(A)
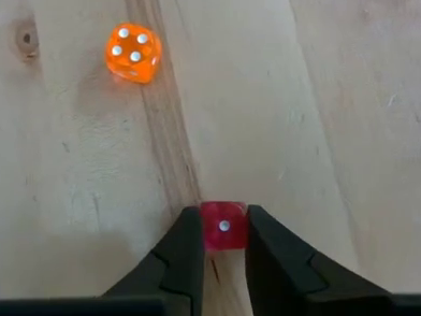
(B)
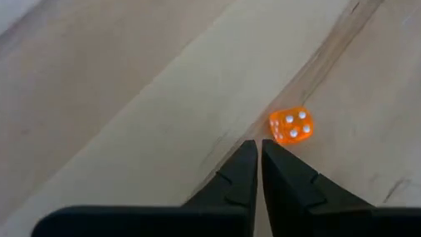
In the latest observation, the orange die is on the right.
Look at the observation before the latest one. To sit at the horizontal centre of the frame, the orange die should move right.
